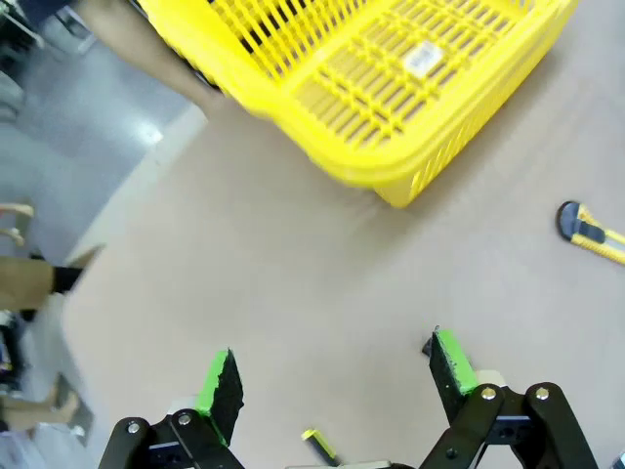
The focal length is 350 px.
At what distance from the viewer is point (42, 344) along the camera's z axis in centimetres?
166.6

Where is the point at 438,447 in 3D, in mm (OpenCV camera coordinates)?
(31, 51, 71)

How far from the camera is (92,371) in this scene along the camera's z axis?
40.3 cm

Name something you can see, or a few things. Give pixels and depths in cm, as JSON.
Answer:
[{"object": "basket", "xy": [392, 88], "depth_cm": 33.3}]

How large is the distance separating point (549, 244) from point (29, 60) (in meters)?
4.622

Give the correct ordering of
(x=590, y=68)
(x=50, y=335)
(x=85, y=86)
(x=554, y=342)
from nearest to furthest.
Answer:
(x=554, y=342), (x=590, y=68), (x=50, y=335), (x=85, y=86)

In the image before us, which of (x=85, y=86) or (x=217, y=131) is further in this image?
(x=85, y=86)

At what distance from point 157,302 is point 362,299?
237mm

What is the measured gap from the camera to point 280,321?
0.333 metres

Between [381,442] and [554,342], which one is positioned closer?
[554,342]

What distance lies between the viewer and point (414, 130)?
128 millimetres

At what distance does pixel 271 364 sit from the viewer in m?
0.328

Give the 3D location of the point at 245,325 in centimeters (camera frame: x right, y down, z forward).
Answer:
(-6.5, 8.9, 34.4)

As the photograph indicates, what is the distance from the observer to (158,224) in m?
0.400

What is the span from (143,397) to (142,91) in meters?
1.930

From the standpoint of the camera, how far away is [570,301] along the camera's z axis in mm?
255

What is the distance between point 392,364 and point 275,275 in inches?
5.49

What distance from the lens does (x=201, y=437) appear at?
0.286ft
